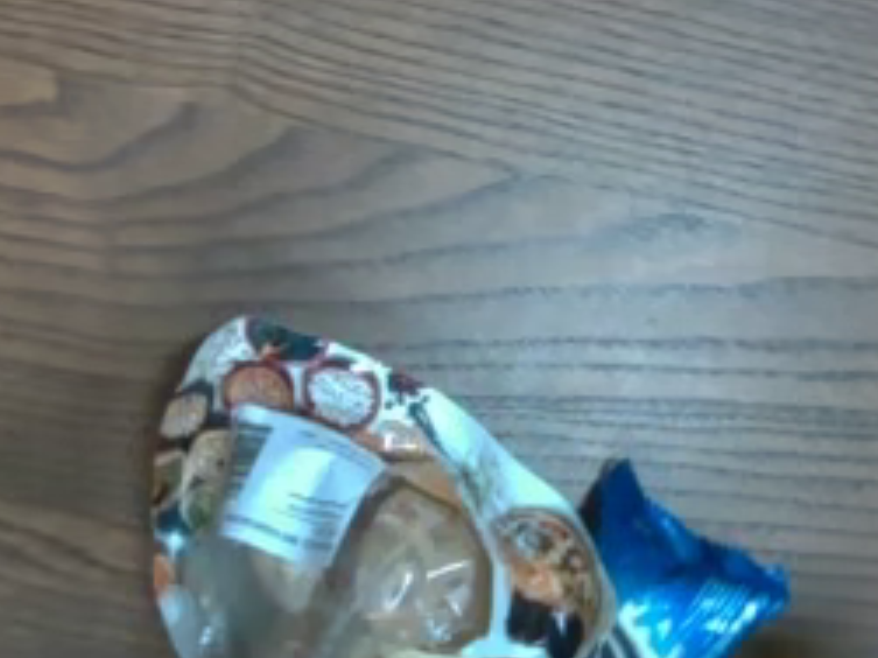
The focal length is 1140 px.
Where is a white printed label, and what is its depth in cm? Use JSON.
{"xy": [299, 484], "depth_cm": 28.8}
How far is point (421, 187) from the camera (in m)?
0.324
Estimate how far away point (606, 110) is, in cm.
32.2
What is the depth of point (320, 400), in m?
0.298
